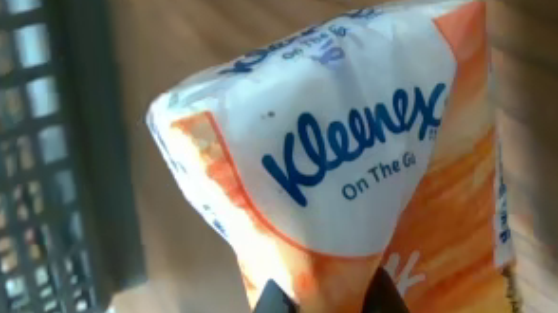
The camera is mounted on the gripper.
what is distance of the tissue pack near (359,177) to the camera
I need it in cm. Maybe 8.1 cm.
Determine the distance from the tissue pack near (359,177) to the spot at (467,306). I need it in cm. Straight line: 4.0 cm.
How far apart are the spot at (484,196) and the spot at (435,86) in real space, point to point? I need it in cm. About 2.6 cm, straight-line.
What distance separates the spot at (484,196) from the camera? I need it in cm. That's 10.0 cm.
Could you figure out which of the spot at (215,300) and the spot at (54,260) is farther away? the spot at (54,260)
closer to camera: the spot at (467,306) or the spot at (439,16)? The spot at (439,16) is the nearer one.
